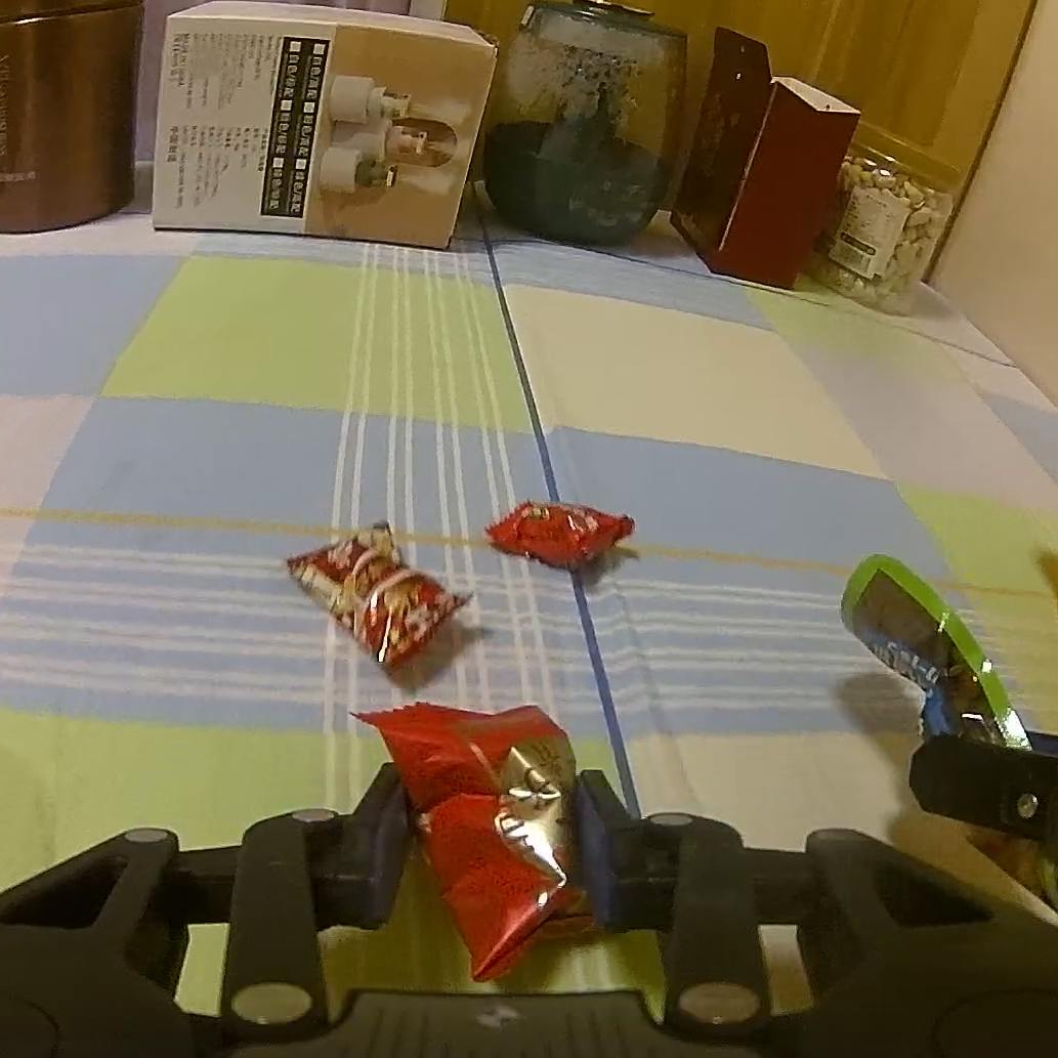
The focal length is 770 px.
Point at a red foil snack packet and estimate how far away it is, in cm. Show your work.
Location: (382, 600)
Endpoints: (338, 621), (401, 557)
Apparent size = √((401 - 338)² + (621 - 557)²) = 90 px
Physical size ≈ 2.5 cm
Distance from the camera = focal length × physical size / apparent size = 770 × 2.5 / 90 = 21.4 cm
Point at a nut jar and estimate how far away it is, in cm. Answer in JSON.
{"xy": [894, 207], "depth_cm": 45.1}
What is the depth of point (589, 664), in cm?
21.8
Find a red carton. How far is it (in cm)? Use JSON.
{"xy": [769, 146], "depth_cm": 40.5}
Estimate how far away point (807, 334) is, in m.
0.433
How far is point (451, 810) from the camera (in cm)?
13.6
